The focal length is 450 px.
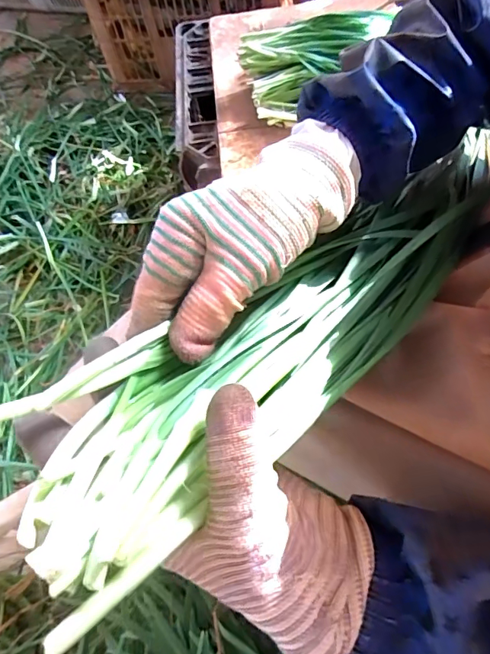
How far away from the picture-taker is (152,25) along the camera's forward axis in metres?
0.889

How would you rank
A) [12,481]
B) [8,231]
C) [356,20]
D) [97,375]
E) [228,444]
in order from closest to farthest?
[228,444] < [97,375] < [356,20] < [12,481] < [8,231]

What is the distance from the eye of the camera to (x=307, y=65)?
53.9cm

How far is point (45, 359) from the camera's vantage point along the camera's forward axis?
0.753 metres

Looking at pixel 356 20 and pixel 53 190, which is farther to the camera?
pixel 53 190

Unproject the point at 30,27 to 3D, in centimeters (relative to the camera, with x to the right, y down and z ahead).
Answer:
(-57.6, -80.9, 114.3)

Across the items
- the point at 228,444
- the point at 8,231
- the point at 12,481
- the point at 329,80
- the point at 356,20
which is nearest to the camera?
the point at 228,444

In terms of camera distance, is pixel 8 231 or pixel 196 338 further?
pixel 8 231

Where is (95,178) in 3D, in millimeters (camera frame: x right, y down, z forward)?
(-297, -300, 874)

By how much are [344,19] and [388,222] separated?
40.9cm

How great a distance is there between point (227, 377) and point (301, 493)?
68 mm

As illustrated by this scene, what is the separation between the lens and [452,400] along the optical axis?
277 millimetres

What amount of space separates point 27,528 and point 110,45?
1042 mm

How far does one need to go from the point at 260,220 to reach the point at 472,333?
170mm

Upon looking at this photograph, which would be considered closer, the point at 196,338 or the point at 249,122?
the point at 196,338

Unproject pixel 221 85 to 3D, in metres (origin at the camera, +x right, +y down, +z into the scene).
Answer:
(-0.033, -0.348, 0.610)

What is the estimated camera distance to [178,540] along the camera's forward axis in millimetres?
187

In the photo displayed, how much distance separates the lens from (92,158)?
0.888m

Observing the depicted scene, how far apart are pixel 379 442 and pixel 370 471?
0.067ft

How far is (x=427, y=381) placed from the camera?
11.04 inches

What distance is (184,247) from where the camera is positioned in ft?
0.710

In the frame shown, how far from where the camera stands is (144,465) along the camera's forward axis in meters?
0.187

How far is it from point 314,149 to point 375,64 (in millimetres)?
71
